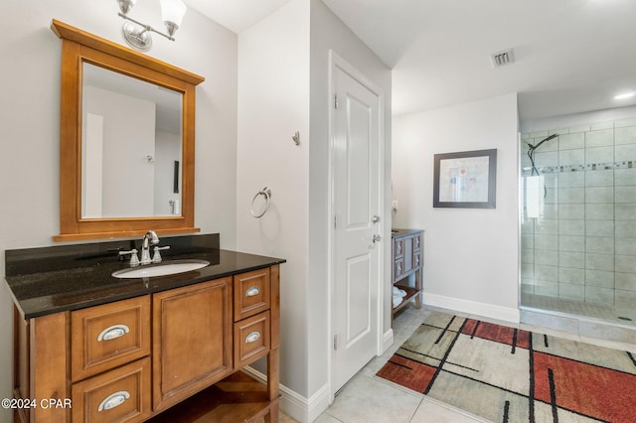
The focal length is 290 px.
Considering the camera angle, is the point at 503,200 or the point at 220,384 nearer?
the point at 220,384

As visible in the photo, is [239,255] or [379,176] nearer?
[239,255]

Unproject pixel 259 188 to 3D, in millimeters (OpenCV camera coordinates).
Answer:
(-365, -147, 1820)

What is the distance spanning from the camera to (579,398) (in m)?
1.76

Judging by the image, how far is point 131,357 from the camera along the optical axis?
0.93 metres

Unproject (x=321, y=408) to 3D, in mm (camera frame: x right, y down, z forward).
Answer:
(20, 1128, 1655)

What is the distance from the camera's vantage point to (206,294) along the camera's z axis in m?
1.13

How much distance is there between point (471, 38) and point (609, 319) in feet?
10.1

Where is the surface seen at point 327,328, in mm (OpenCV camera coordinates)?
(56, 695, 1723)

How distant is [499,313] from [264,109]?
10.0 feet

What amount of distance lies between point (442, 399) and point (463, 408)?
4.6 inches

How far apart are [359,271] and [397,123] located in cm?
242

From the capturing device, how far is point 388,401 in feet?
5.74

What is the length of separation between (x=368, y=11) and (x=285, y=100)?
2.46ft

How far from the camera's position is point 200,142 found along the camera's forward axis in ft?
5.82

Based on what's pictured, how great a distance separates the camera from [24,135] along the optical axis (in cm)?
117

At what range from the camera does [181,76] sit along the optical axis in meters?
1.64

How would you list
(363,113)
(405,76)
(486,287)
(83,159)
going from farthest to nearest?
(486,287) > (405,76) > (363,113) > (83,159)

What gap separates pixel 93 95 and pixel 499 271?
359cm

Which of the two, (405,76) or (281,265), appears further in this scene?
(405,76)

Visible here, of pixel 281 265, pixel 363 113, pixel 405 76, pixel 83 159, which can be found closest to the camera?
pixel 83 159

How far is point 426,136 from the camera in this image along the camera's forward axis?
349 cm

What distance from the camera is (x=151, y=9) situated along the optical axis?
1543 millimetres
